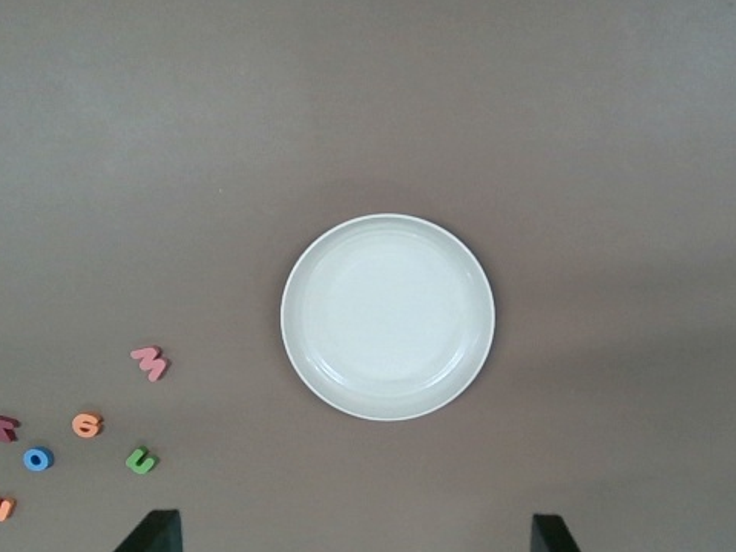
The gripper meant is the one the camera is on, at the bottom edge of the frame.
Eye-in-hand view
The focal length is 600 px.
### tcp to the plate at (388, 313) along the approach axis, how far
approx. 0.411 meters

